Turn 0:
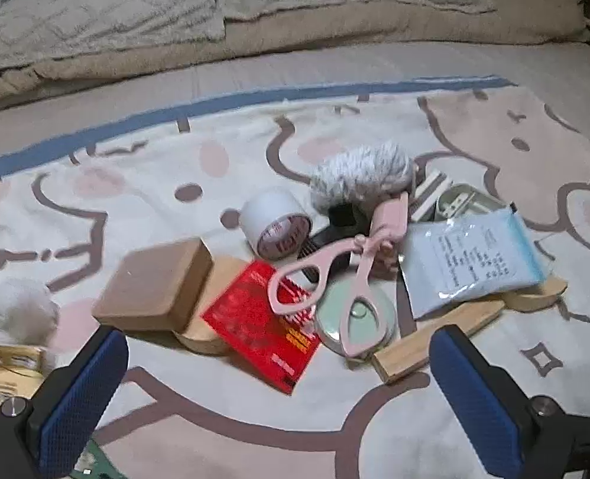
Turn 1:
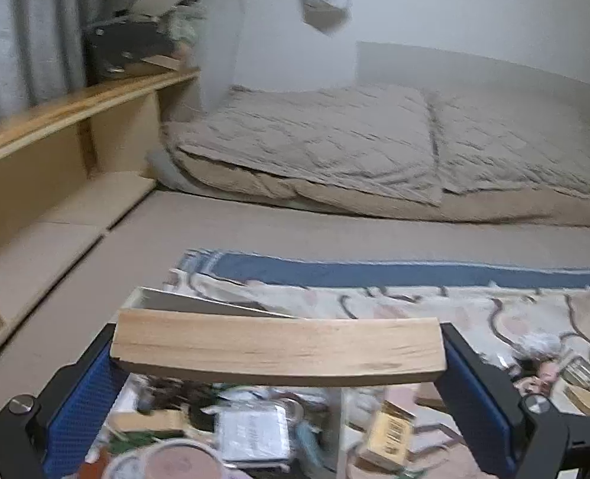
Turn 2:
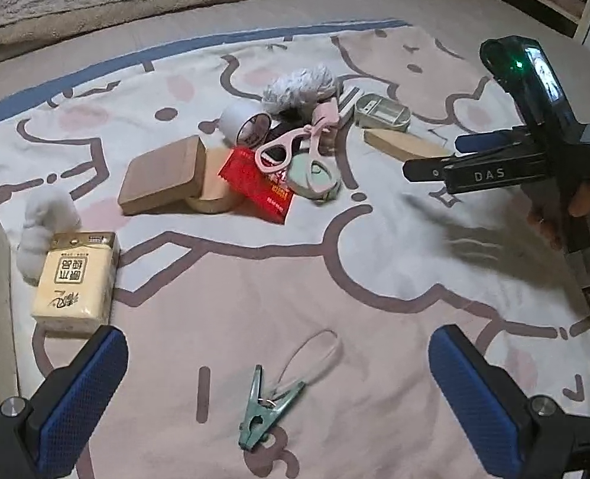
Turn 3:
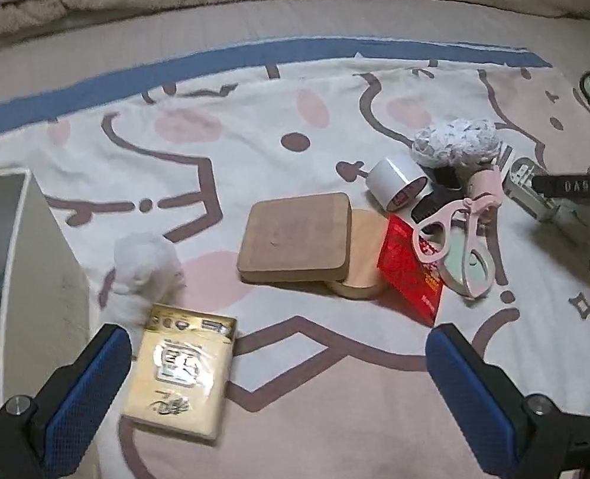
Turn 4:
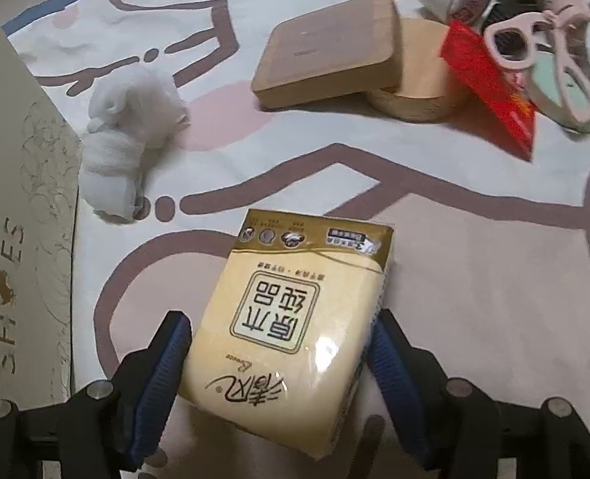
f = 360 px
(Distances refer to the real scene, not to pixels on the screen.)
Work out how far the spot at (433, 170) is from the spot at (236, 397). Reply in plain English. 115 millimetres or so.
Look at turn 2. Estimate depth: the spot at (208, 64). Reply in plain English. Somewhere near 399 millimetres.
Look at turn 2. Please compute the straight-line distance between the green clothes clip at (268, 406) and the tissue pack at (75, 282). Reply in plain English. 145 millimetres or so.
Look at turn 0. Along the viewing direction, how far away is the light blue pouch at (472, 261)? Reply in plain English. Estimated at 217 millimetres.
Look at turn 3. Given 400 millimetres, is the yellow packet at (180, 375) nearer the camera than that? Yes
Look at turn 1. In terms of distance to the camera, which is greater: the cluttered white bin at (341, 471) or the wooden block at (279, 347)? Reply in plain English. I'd go with the cluttered white bin.
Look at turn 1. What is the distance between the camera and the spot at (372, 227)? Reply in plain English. It's 836 millimetres away.
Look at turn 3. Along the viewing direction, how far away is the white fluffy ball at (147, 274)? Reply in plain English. The white fluffy ball at (147, 274) sits about 194 millimetres away.
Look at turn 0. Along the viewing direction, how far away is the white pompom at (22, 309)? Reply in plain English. Close to 173 millimetres.
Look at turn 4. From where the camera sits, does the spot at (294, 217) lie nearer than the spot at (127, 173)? Yes
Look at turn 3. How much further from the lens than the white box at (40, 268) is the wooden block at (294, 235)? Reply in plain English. 86 millimetres, approximately.
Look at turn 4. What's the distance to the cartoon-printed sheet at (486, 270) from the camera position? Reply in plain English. 124 millimetres or so.
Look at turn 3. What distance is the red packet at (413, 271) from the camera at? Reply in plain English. About 229 millimetres.
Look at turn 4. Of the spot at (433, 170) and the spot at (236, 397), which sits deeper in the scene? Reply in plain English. That's the spot at (433, 170).
